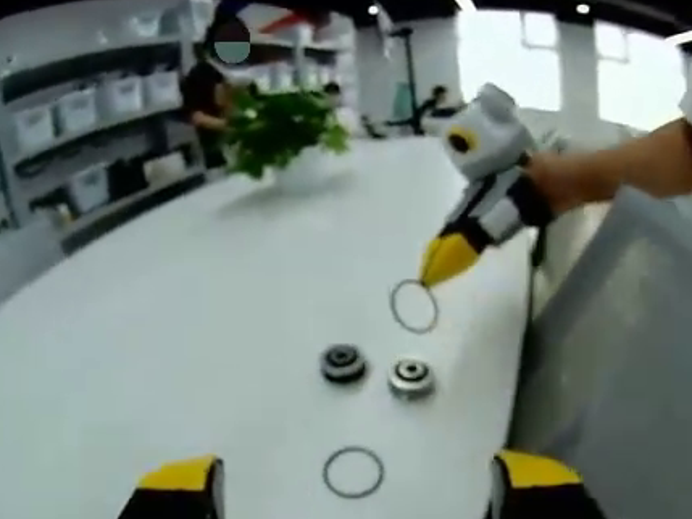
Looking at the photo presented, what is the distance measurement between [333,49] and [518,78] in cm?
257.8

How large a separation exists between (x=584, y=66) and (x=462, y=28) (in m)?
1.858

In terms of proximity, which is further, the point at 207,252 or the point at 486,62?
the point at 486,62

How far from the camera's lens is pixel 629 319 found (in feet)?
0.617

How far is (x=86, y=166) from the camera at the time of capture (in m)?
1.963

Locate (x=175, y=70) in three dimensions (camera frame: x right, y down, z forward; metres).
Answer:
(-1.393, -1.614, 2.272)

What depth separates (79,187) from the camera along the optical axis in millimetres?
1734

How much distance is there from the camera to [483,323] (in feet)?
1.148

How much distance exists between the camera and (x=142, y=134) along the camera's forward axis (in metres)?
2.336

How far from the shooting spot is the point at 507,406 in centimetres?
24.7

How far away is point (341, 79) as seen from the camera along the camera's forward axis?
4.086 m

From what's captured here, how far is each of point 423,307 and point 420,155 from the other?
1.033m

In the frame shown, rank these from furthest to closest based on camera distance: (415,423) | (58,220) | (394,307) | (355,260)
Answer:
(58,220), (355,260), (394,307), (415,423)

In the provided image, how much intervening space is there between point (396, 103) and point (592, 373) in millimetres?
2155

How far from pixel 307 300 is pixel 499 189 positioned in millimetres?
272

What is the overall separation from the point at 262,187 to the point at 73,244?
6.134 ft

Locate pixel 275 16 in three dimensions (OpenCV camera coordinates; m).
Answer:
(-0.842, -2.962, 3.317)

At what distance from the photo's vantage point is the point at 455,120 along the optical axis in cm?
27.5

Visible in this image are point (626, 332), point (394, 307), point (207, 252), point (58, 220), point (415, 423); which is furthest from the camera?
point (58, 220)

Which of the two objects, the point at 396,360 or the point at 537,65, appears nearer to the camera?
the point at 396,360

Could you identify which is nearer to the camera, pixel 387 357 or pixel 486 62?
pixel 387 357

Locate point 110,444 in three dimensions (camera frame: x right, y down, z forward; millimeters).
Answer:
(-235, 173, 241)

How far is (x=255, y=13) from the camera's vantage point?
3.072m
